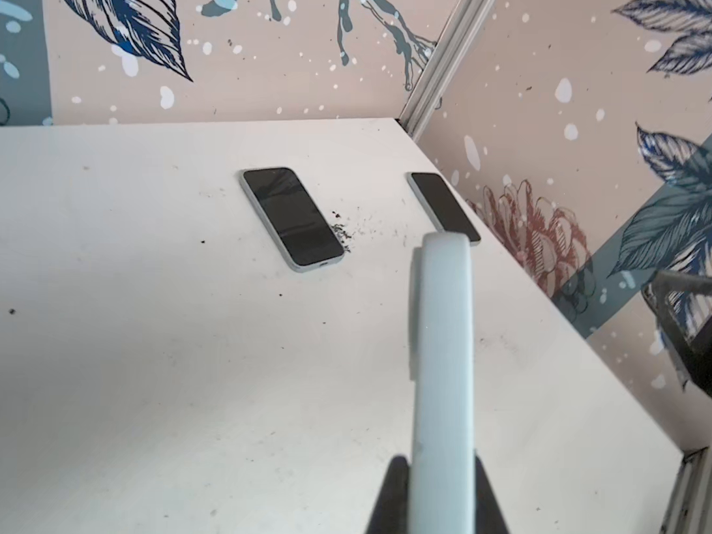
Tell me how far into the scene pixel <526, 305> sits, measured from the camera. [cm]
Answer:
64.4 centimeters
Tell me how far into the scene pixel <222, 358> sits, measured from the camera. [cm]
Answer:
42.8 centimeters
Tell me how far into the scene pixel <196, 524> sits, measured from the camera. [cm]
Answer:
34.9 centimeters
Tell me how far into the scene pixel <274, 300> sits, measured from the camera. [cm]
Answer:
48.5 centimeters
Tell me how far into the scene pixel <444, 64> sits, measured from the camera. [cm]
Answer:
77.6 centimeters
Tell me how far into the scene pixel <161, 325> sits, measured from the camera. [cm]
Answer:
42.7 centimeters
